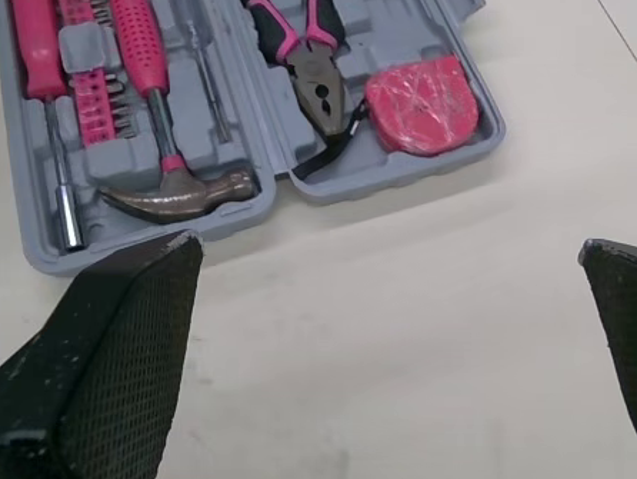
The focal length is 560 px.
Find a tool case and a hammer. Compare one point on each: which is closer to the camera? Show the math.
Tool case: pixel (402, 15), depth: about 33.9 cm
Hammer: pixel (183, 198), depth: about 27.9 cm
Compare the depths: 27.9 < 33.9
Answer: hammer
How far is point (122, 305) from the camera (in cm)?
6.9
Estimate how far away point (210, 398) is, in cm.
26.1
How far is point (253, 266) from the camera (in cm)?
28.6
